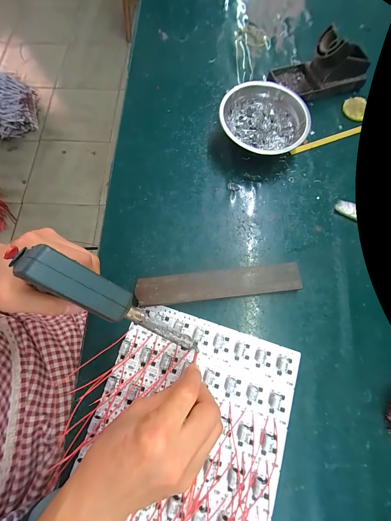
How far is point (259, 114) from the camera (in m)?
0.296
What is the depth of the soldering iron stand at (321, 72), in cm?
33.3
